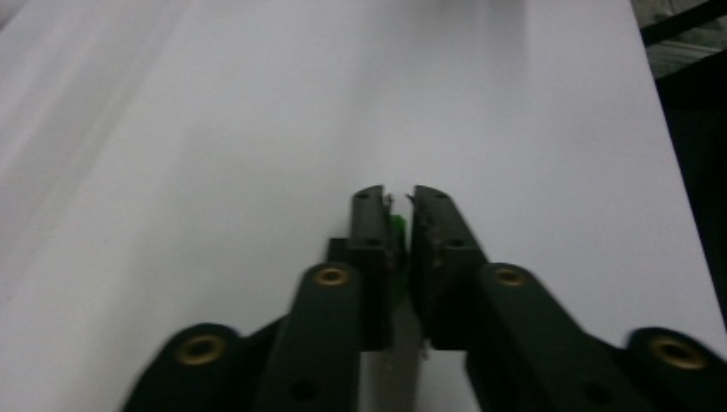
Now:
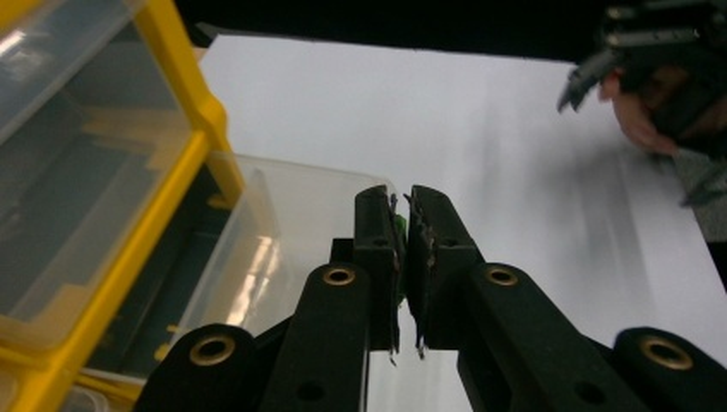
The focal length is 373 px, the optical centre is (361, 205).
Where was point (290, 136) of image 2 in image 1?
out of view
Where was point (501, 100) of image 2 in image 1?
out of view
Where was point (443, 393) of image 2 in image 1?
[82, 193]
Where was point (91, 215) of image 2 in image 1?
out of view
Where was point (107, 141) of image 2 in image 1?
out of view
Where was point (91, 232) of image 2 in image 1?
out of view
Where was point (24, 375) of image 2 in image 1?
out of view
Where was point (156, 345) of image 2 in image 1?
out of view
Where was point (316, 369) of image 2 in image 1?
on the gripper
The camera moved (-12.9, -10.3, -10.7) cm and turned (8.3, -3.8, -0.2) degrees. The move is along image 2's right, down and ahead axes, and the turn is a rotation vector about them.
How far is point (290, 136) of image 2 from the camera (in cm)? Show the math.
In image 1: out of view, so can't triangulate
Depth by eye ~ 36.2 cm
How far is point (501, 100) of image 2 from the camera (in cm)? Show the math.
In image 1: out of view, so can't triangulate
Depth by eye ~ 38.9 cm
